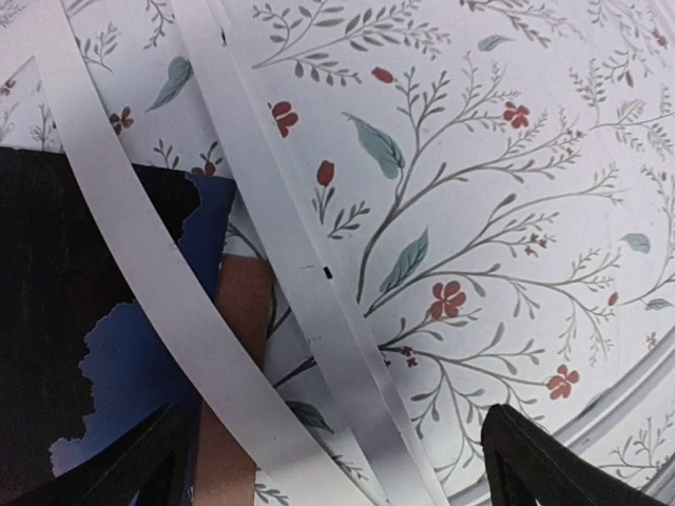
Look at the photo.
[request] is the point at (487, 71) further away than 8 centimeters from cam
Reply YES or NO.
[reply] YES
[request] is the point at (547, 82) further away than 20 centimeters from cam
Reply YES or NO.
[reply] NO
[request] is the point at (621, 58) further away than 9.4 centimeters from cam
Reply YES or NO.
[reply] YES
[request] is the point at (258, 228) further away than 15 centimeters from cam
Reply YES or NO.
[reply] NO
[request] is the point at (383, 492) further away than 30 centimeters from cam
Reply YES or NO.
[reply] NO
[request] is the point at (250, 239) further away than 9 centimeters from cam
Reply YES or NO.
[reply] YES
